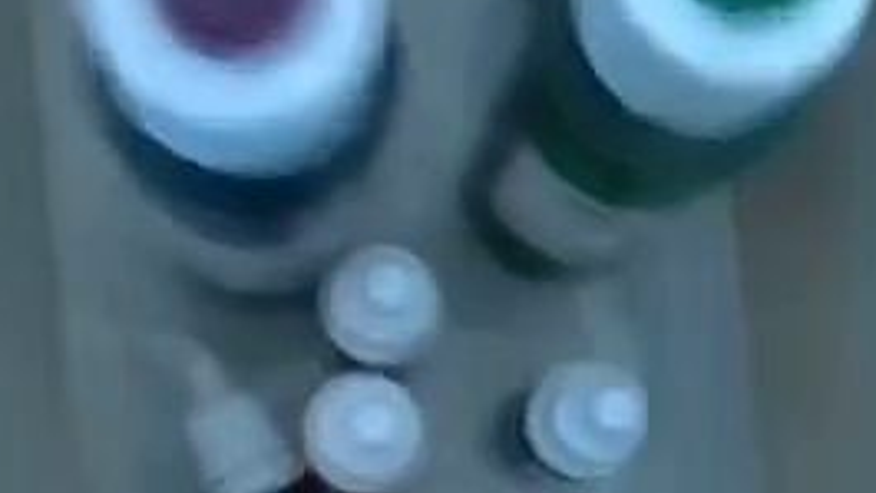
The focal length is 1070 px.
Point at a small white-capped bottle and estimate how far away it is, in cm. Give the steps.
Position in the image: (381, 299)
Edge pixels: (339, 349), (426, 263)
Size in the image = sqrt((426 - 339)^2 + (349 - 263)^2) = 122 px
Physical size ≈ 1.8 cm
Distance = focal length * physical size / size in the image = 1070 * 1.8 / 122 = 15.8 cm
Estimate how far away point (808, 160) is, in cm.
17.4
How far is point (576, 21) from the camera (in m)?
0.111
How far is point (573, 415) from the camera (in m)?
0.160
